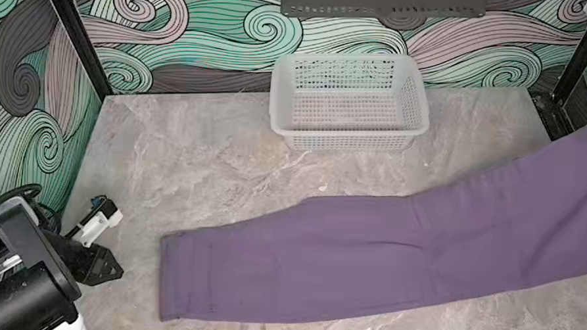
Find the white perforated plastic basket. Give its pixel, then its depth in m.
(316, 101), 1.219 m
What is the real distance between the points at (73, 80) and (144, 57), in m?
0.17
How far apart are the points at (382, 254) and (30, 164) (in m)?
0.73
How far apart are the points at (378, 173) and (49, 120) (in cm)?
72.8
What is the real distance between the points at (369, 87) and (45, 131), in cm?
75.2
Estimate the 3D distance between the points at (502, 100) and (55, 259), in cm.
106.2
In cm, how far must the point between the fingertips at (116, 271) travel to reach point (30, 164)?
28.5
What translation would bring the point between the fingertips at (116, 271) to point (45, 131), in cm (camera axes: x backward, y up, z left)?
-10.6, 26.7, 19.3
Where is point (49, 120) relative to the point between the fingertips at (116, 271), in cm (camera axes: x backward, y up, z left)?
-11.8, 29.0, 19.1
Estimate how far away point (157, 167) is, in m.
1.09
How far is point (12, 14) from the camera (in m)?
0.90
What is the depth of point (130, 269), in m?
0.93
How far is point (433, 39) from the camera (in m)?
1.16
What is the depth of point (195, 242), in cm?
95.2
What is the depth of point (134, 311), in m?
0.89
